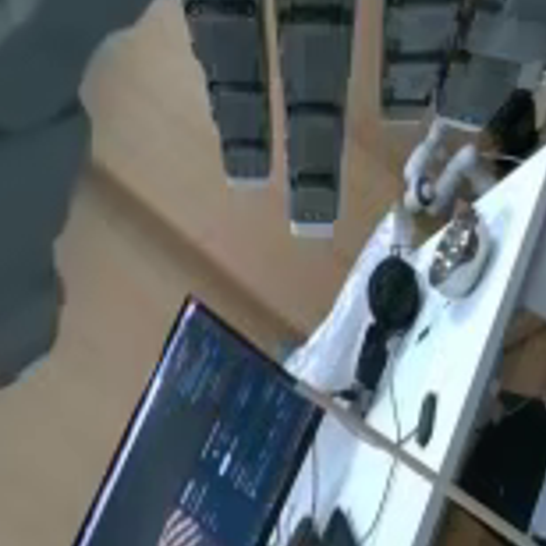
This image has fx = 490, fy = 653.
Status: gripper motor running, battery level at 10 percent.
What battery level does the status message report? The battery level is 10 percent.
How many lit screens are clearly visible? One
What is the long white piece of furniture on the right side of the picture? It is a white table or desk.
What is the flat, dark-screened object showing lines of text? A computer monitor
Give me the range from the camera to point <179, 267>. 2785 millimeters
